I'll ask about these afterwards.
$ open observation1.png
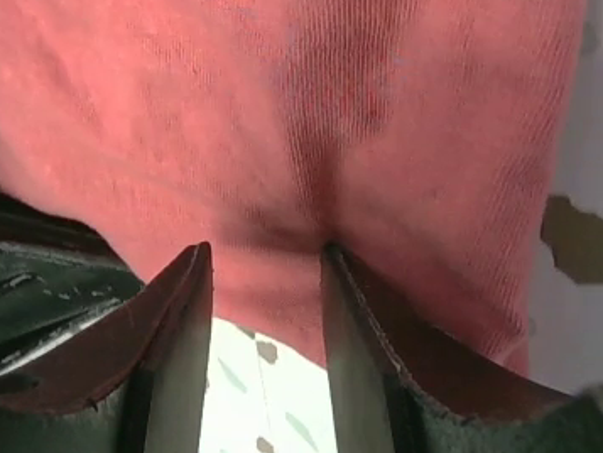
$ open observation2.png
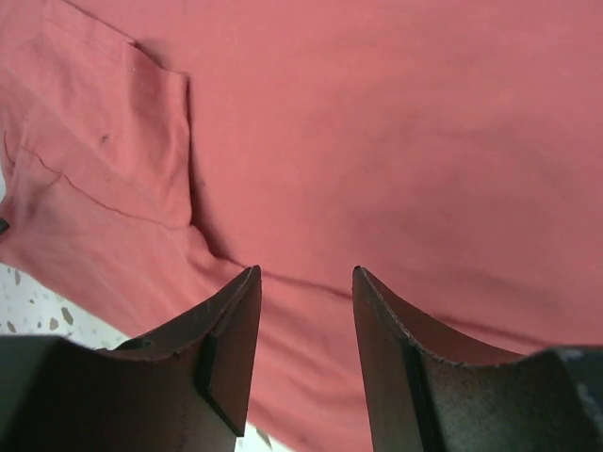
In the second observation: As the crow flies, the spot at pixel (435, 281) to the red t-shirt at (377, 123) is 3.5 inches.
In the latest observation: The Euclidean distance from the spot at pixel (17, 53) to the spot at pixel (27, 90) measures 1.2 inches.
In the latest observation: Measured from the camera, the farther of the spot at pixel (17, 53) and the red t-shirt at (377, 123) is the spot at pixel (17, 53).
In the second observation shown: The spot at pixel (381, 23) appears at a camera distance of 7.2 inches.
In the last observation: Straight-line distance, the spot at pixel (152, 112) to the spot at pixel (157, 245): 4.0 inches.
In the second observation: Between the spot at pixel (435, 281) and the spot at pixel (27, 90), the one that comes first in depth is the spot at pixel (435, 281).
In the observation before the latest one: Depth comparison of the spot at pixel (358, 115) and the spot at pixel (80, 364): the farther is the spot at pixel (358, 115).
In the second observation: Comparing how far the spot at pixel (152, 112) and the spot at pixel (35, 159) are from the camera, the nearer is the spot at pixel (152, 112).
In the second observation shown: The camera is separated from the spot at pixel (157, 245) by 11.5 inches.
